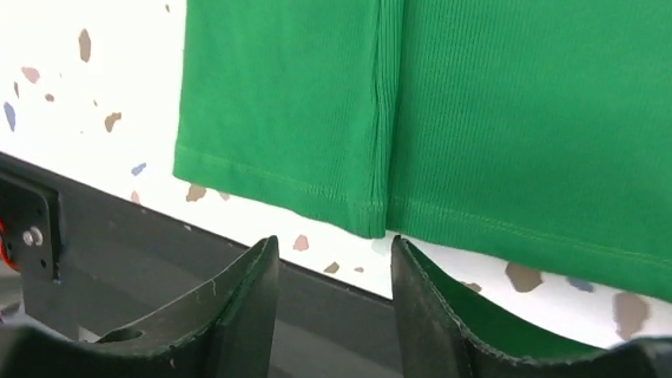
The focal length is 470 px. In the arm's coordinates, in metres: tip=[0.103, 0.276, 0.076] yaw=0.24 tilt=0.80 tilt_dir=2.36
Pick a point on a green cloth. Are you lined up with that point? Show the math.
Green cloth: pixel (476, 78)
Going straight down, the gripper lands at: (401, 210)
Gap right in the picture ~ 0.029 m
Gap up in the picture ~ 0.055 m
Picture right, in the arm's axes = (cos(yaw), sin(yaw)) = (cos(0.24), sin(0.24)) = (0.971, 0.238)
Picture up, in the arm's axes = (-sin(yaw), cos(yaw)) = (-0.238, 0.971)
Move = gap right * picture right + gap up * picture up = 0.029 * (0.971, 0.238) + 0.055 * (-0.238, 0.971) = (0.015, 0.060) m
Target = tip + move = (0.103, 0.276) + (0.015, 0.060) = (0.118, 0.336) m
Length of the move = sqrt(0.015**2 + 0.060**2) = 0.062 m
Lined up (within 0.02 m)? 0.062 >= 0.02, so no
